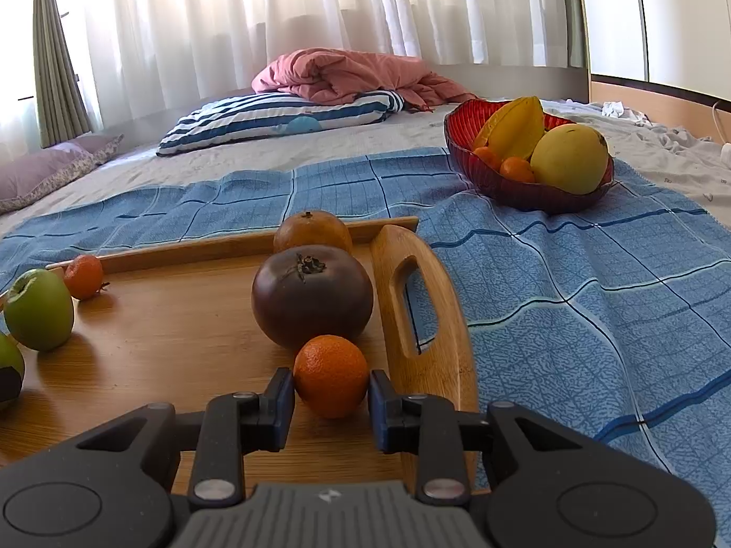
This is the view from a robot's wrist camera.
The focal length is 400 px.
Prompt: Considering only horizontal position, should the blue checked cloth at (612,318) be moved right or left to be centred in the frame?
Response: left

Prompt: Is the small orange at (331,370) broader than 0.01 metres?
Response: yes

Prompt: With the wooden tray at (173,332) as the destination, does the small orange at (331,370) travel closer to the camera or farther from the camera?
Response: farther

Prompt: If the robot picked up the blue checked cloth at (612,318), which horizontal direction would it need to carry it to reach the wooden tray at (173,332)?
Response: left

